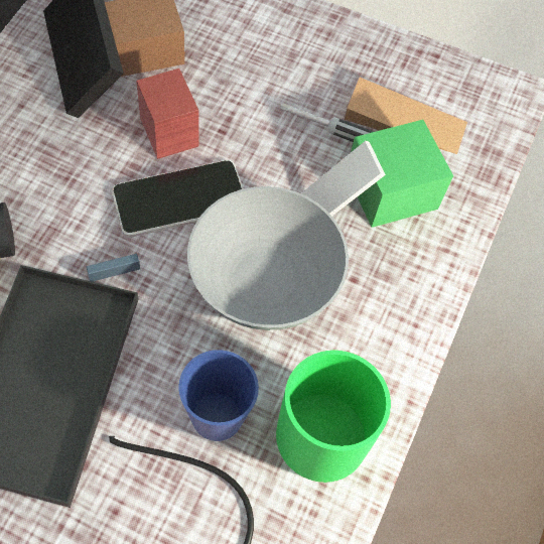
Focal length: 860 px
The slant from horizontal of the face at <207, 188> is 0°.
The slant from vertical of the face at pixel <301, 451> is 0°.
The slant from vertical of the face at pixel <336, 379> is 0°.
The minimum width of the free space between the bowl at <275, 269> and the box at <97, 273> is 6.3 centimeters.
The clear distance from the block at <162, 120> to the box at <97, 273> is 14.1 centimeters.
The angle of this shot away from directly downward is 28°.
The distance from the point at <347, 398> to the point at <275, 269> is 16.9 centimeters.
